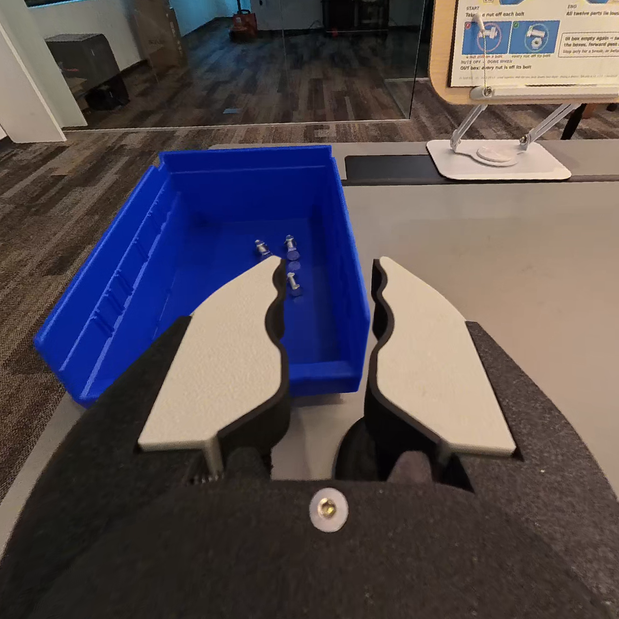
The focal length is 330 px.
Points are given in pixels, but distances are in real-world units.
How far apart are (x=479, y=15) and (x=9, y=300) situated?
1.85 metres

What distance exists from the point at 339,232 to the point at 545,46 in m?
0.41

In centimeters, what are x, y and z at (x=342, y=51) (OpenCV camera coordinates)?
(48.5, -381.1, 445.3)

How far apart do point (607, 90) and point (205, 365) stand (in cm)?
61.5

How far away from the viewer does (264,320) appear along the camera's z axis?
94mm

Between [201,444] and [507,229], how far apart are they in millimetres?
491

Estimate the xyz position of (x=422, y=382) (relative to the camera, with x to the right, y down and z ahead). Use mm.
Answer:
(26, 16, 75)

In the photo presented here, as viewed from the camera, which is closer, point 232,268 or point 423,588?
point 423,588

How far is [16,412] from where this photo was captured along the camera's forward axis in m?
1.12

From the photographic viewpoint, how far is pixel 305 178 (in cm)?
41.9

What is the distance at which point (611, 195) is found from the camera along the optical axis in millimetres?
471

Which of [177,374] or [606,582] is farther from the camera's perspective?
[177,374]

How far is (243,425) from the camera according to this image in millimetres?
69

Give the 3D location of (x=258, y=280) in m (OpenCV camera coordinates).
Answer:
(-0.017, -0.011, 0.111)

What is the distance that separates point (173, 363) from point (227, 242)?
0.38 meters

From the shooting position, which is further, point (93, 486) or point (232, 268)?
point (232, 268)

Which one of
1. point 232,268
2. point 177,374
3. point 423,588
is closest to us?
point 423,588

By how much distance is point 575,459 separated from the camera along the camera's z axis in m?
0.06

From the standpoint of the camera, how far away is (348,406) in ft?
0.94

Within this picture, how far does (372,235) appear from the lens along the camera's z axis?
439 mm

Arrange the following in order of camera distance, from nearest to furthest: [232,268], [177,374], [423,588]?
[423,588] < [177,374] < [232,268]

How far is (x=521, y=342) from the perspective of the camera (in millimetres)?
315

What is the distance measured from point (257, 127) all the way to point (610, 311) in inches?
114.79
